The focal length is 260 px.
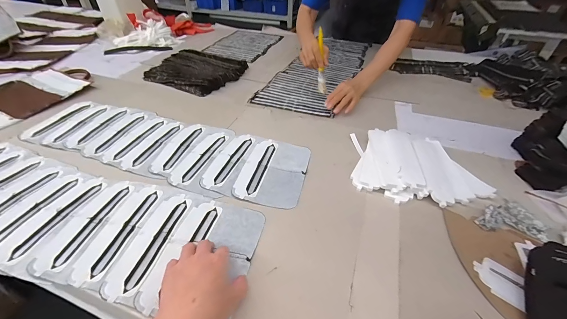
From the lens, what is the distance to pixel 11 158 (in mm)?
550

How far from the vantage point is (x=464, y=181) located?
0.51 metres

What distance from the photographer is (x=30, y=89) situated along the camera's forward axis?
31.55 inches

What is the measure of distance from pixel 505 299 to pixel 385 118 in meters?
0.50

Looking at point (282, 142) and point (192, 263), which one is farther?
point (282, 142)

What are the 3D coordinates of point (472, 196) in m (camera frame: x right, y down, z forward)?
(0.358, 0.069, 0.485)

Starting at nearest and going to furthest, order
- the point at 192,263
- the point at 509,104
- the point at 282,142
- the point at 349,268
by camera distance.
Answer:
1. the point at 192,263
2. the point at 349,268
3. the point at 282,142
4. the point at 509,104

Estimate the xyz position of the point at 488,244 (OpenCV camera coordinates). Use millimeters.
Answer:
(329, 136, 410)

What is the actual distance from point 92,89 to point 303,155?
742mm

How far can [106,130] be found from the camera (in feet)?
2.12

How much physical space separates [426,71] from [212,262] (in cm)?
102.1

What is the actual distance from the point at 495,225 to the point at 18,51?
170.0cm

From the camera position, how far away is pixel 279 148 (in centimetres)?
60.0

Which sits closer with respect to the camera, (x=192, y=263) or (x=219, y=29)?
(x=192, y=263)

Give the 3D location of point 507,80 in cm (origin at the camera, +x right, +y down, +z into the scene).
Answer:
(73.6, -26.0, 84.0)

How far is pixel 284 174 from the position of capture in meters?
0.54

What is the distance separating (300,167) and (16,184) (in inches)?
21.86

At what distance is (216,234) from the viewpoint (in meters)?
0.41

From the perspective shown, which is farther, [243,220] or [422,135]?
[422,135]

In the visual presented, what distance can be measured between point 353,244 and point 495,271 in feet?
0.67

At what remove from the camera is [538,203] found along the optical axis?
18.79 inches

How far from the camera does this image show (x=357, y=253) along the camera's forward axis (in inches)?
15.44

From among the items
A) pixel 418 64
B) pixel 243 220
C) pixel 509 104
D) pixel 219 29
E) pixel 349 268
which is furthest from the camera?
pixel 219 29
